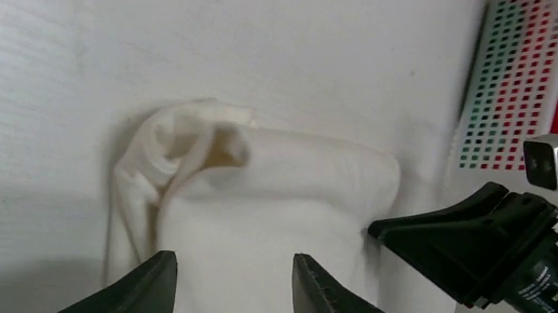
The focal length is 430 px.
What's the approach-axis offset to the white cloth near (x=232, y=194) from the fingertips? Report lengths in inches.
Around 2.8 inches to go.
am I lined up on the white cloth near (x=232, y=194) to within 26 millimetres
no
